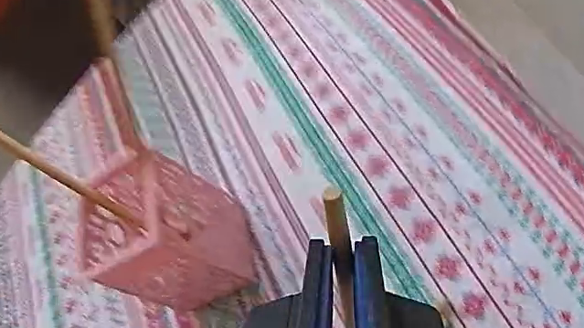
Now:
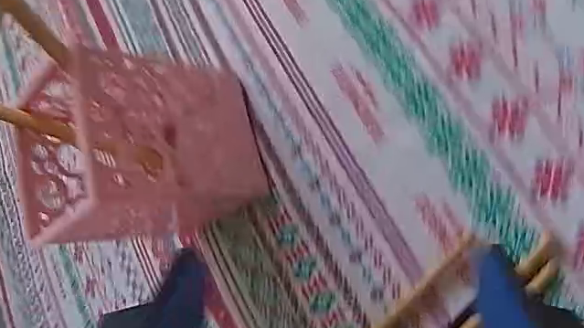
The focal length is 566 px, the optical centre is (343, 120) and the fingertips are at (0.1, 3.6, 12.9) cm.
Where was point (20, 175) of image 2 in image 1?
[77, 233]
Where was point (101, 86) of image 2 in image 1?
[162, 178]
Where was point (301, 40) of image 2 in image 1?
[292, 182]
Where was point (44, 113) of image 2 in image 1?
[105, 194]
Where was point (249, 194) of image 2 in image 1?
[241, 279]
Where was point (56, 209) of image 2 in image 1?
[100, 260]
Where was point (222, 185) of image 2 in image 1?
[225, 268]
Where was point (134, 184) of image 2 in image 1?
[171, 250]
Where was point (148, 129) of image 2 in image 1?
[185, 217]
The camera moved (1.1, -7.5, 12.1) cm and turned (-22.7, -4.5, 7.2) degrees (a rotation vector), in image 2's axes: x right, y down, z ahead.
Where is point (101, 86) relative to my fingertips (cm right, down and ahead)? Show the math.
Match in image 1: (162, 178)
Lens distortion: large, but it has little effect on this depth
Without the rotation = (162, 178) rotated by (22.7, 4.5, -7.2) degrees = (200, -29)
Shift in y = -29 − 86 = -115 px
Pixels from centre = -29 − 120 = -149 px
Depth = (focal length × move down − pixels from centre × move ahead) / shift = (566 × (-7.5) − (-149) × 12.1) / (-115) = (-4245 − (-1802.9)) / (-115) = -2442.1 / (-115) = 21.2 cm
Right of the camera ≈ -9.7 cm
Down from the camera ≈ -1.4 cm
From the fingertips = (right, down, depth) − fingertips = (-9.7, -1.4, 21.2) − (0.1, 3.6, 12.9) = (-9.8, -5.0, 8.3) cm
Is that point where the fingertips would close? no
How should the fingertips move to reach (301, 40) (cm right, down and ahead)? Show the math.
Match in image 1: (292, 182)
Lens distortion: small
Without the rotation = (292, 182) rotated by (22.7, 4.5, -7.2) degrees = (330, -43)
Shift in y = -43 − 40 = -83 px
Pixels from centre = -43 − 120 = -163 px
Depth = (focal length × move down − pixels from centre × move ahead) / shift = (566 × (-7.5) − (-163) × 12.1) / (-83) = (-4245 − (-1972.3)) / (-83) = -2272.7 / (-83) = 27.4 cm
Right of the camera = (x − centre x) × depth / focal length = (301 − 343) × 27.4 / 566 = -2.0 cm
Down from the camera = (y − centre y) × depth / focal length = (40 − 120) × 27.4 / 566 = -3.9 cm
From the fingertips = (right, down, depth) − fingertips = (-2.0, -3.9, 27.4) − (0.1, 3.6, 12.9) = (-2.1, -7.5, 14.5) cm
Is that point where the fingertips would close? no
